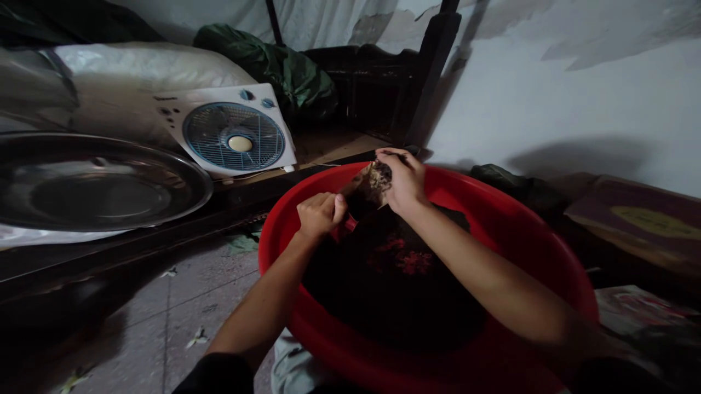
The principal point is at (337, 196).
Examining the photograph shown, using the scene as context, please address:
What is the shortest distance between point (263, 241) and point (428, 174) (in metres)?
0.552

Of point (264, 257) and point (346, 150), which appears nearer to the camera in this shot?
point (264, 257)

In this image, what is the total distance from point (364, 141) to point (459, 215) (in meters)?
0.712

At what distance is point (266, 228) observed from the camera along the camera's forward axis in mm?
391

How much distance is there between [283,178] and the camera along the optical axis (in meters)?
0.740

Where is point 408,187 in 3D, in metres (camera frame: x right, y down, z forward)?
(0.098, -0.016, 0.240)

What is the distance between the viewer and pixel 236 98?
479 mm

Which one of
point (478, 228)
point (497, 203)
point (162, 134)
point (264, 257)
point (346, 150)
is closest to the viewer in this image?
point (264, 257)

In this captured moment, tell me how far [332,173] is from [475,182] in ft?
1.380

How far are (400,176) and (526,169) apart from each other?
39.74 inches

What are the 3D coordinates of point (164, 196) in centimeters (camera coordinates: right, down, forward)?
(-56.8, 0.3, 56.7)

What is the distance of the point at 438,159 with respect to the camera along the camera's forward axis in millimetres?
1128

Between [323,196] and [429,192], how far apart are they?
460 millimetres

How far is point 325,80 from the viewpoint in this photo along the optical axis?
3.318ft

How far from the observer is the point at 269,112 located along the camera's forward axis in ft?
1.761

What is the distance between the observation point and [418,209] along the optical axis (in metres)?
0.240

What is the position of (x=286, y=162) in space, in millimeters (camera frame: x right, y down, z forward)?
(-205, -179, 701)

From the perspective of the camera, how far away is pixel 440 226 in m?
0.230

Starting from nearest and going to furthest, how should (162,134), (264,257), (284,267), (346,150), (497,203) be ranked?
(284,267) → (264,257) → (497,203) → (162,134) → (346,150)

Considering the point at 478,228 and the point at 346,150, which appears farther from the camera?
the point at 346,150

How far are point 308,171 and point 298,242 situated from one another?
1.685ft

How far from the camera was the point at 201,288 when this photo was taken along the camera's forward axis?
946 millimetres
